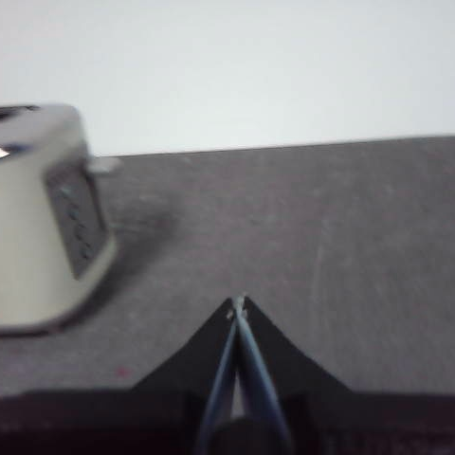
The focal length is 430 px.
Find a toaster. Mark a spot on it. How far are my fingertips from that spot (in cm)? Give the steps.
Where the fingertips would meet: at (241, 328), depth: about 12.3 cm
Toaster: at (23, 246), depth: about 34.8 cm
Forward = object depth - fingertip depth = 34.8 - 12.3 = 22.5 cm
Right of the fingertips: about -17.5 cm
Down from the fingertips: about -1.3 cm
Total distance = sqrt(forward^2 + right^2 + down^2) = sqrt(22.5^2 + (-17.5)^2 + (-1.3)^2) = 28.5 cm
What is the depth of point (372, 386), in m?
0.321
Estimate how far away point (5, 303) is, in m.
0.371
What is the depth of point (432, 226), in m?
0.506
